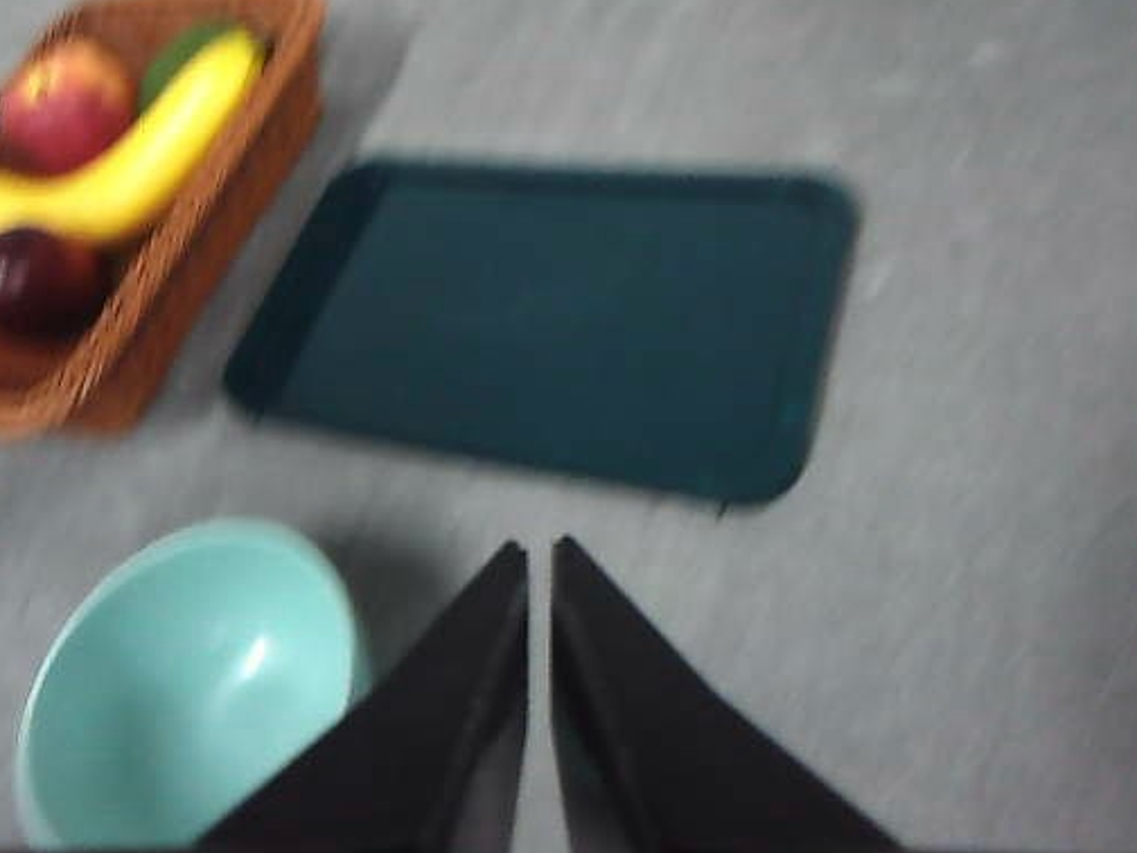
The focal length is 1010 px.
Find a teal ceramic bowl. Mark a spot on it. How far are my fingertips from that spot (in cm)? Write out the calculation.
Where the fingertips would meet: pixel (542, 573), depth ~ 12.3 cm
Teal ceramic bowl: pixel (213, 653), depth ~ 38.8 cm
Forward = object depth - fingertip depth = 38.8 - 12.3 = 26.5 cm
Right of the fingertips ~ -12.3 cm
Down from the fingertips ~ 9.4 cm
Distance = sqrt(forward**2 + right**2 + down**2) = sqrt(26.5**2 + (-12.3)**2 + 9.4**2) = 30.7 cm
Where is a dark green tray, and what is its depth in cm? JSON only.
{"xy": [610, 326], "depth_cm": 43.0}
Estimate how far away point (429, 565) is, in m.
0.394
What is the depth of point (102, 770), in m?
0.359
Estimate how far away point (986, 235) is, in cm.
40.5
